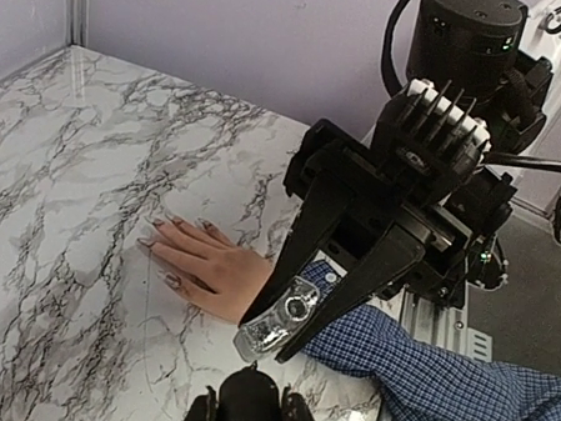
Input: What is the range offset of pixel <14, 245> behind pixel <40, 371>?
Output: around 80 mm
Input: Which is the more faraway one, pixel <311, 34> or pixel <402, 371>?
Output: pixel <311, 34>
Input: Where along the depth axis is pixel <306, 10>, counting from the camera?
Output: around 624 mm
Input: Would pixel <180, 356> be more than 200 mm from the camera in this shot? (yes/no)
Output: yes
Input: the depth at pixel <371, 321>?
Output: around 384 mm
